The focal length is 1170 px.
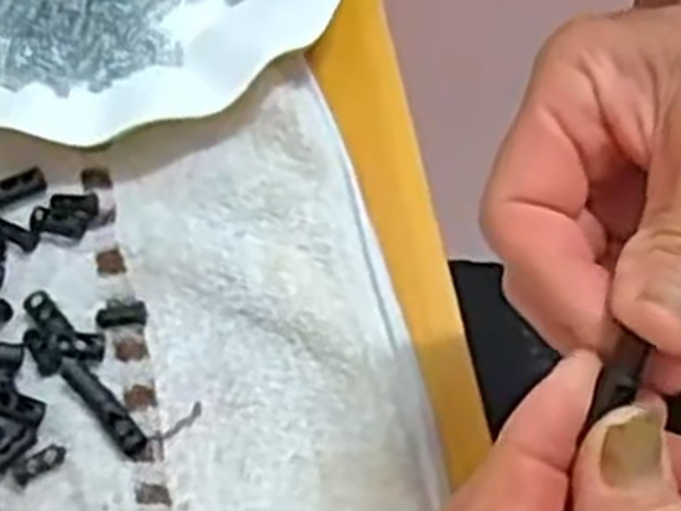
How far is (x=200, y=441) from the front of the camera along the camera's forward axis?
0.39 metres

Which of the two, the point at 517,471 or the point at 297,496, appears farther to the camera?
the point at 297,496

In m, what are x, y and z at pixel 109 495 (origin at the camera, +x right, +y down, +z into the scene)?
(-0.072, 0.076, 0.375)

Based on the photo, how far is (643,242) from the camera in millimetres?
262

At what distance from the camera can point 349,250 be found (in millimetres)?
411

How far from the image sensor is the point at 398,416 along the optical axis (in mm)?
380

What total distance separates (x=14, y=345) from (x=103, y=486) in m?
0.06

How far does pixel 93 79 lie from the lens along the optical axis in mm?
438

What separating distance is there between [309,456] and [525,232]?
138mm

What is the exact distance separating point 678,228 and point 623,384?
3.8cm

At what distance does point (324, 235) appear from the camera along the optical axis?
0.41 metres

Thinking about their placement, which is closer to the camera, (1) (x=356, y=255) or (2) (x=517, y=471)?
(2) (x=517, y=471)

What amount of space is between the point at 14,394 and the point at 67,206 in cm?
7.1

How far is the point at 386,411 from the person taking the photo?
38.1 cm

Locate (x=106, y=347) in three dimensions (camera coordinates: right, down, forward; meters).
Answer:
(-0.078, 0.031, 0.399)

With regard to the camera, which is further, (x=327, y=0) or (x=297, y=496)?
(x=327, y=0)

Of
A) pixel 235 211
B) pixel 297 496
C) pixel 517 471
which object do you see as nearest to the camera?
pixel 517 471

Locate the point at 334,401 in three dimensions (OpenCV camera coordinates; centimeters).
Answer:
(-0.2, 4.8, 38.6)

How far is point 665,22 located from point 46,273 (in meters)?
0.24

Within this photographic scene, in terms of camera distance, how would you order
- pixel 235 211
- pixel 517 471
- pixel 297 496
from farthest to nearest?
pixel 235 211 → pixel 297 496 → pixel 517 471

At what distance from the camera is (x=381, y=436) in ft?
1.24

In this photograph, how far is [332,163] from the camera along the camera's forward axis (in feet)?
1.39

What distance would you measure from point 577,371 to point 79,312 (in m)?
0.21
